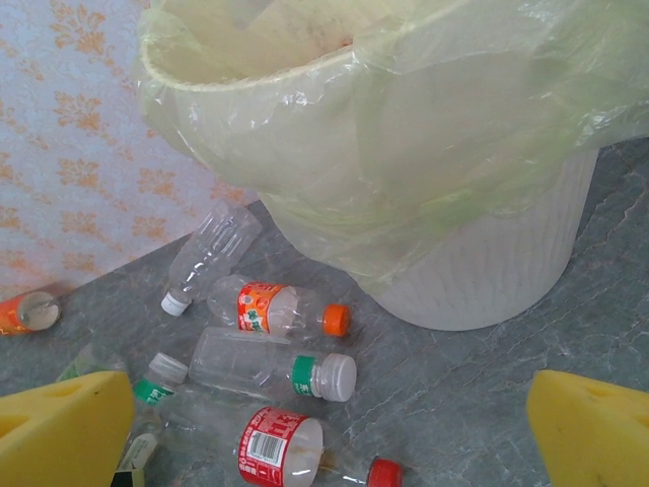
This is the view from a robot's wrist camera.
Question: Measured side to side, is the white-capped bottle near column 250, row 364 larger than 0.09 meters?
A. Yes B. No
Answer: B. No

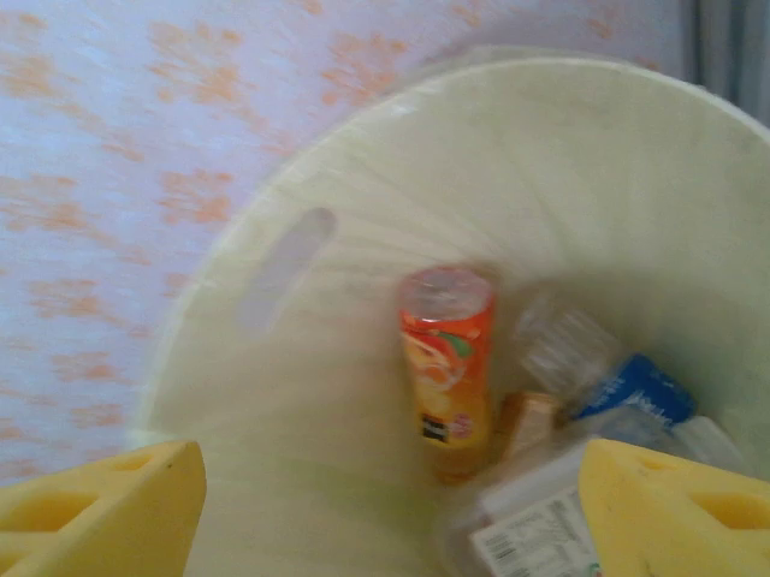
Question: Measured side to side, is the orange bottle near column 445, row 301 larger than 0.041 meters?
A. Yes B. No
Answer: A. Yes

